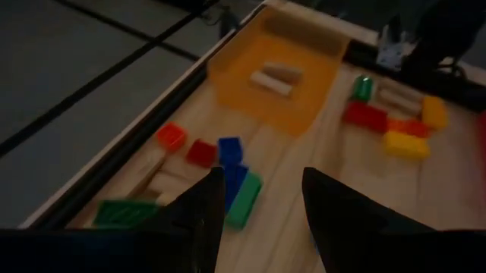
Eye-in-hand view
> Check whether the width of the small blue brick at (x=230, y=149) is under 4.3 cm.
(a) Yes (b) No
(a) Yes
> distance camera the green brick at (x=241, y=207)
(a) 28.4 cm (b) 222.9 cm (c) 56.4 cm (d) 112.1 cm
(a) 28.4 cm
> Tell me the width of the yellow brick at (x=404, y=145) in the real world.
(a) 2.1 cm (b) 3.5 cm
(b) 3.5 cm
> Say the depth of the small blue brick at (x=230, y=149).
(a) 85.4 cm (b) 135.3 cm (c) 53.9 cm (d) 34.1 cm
(d) 34.1 cm
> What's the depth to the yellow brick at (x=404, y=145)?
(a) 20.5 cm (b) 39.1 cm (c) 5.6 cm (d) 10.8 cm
(b) 39.1 cm
